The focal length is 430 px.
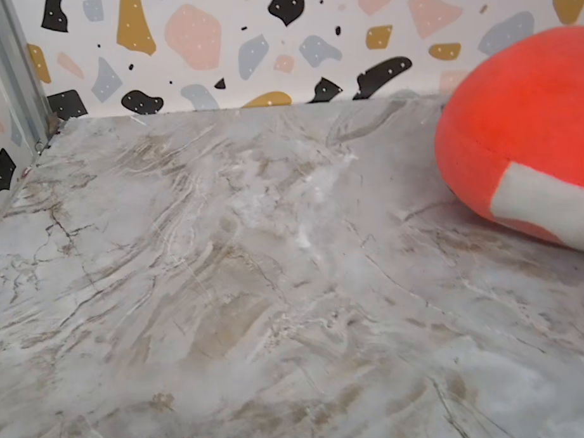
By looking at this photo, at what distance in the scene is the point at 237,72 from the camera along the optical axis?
47.8 centimetres

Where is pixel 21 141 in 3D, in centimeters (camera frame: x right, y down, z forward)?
(-31.9, -9.1, 46.3)

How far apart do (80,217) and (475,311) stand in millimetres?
284

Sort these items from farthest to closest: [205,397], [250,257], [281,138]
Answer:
1. [281,138]
2. [250,257]
3. [205,397]

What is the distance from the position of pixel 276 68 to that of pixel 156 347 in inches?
12.77

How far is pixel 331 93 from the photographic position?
497 mm

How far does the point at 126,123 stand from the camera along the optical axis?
44.9 centimetres

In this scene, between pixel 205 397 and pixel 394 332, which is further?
pixel 394 332

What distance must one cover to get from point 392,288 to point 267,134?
19.5 centimetres

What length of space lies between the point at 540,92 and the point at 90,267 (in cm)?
27.5

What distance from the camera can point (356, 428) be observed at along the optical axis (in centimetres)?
21.5

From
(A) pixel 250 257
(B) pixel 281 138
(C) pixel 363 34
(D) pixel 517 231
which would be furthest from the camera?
(C) pixel 363 34

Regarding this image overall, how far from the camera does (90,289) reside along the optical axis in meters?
0.27

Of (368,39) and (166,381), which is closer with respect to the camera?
(166,381)

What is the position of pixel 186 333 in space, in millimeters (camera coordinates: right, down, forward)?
(-63, 65, 250)

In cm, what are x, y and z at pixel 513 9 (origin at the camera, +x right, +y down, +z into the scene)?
(17.3, -15.9, 46.7)

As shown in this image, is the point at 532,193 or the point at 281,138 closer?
the point at 532,193

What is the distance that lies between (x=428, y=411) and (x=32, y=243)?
293 millimetres

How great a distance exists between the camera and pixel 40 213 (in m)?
0.34

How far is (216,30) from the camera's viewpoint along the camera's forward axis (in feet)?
1.49

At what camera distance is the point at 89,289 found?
273mm

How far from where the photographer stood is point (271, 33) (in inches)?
18.10

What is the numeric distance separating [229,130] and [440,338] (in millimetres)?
261
